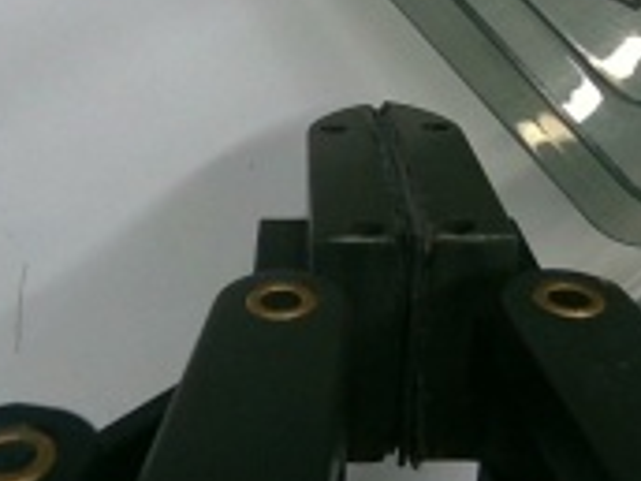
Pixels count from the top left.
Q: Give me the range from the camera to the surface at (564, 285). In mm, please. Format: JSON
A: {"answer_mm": 80}
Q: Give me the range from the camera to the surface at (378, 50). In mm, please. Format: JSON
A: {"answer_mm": 119}
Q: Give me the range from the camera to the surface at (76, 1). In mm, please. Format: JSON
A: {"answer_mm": 115}
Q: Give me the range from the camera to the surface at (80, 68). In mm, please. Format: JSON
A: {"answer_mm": 113}
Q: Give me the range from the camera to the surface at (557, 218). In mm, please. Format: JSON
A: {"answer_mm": 115}
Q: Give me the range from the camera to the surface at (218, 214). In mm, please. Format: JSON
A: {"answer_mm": 111}
